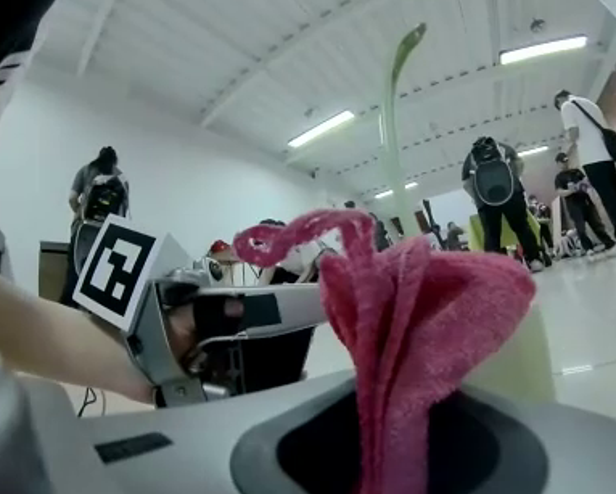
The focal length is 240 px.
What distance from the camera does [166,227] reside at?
9.843ft

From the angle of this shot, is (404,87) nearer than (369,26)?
No

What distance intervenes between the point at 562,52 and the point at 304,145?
455.9 centimetres

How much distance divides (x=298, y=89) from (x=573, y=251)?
5127 mm

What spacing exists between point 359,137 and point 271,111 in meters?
1.699

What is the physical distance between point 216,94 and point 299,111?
4.139ft

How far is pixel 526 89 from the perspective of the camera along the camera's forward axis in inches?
97.55

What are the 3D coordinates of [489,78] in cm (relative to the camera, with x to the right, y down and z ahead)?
(235.7, -249.0, 235.1)

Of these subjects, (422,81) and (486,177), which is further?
(422,81)

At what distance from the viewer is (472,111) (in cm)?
331.4

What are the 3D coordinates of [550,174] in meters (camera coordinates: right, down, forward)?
(6.491, -2.153, 4.313)

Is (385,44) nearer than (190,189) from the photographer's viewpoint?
Yes

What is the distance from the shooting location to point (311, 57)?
2646mm

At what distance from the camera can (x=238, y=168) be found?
4029 millimetres

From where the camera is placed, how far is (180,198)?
10.564 ft

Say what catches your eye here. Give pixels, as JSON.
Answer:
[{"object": "red cloth", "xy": [414, 304]}]

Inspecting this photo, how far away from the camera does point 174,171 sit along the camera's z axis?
10.545ft

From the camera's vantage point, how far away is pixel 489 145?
1.678 metres
